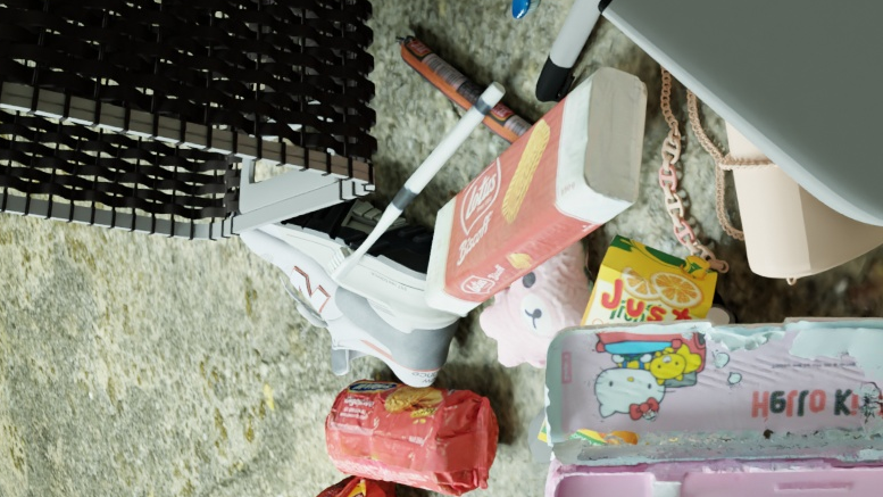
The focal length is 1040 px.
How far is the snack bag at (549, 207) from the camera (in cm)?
62.3
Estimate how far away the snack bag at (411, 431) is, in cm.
80.7
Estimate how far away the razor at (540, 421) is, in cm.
62.3
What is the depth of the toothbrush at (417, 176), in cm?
69.7
